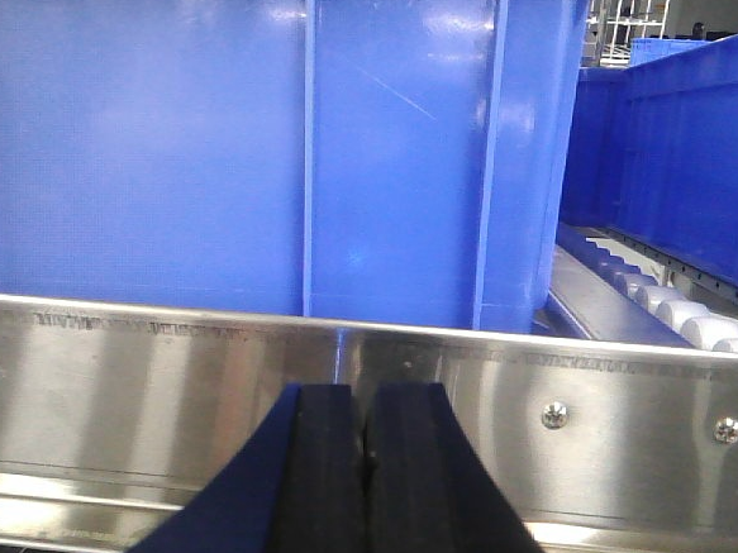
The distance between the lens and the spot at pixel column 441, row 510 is 7.8 centimetres.
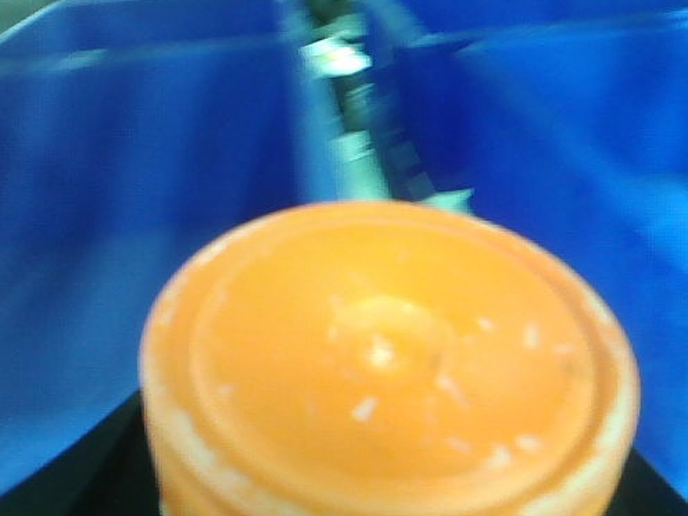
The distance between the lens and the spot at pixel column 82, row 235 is 63.5 centimetres.
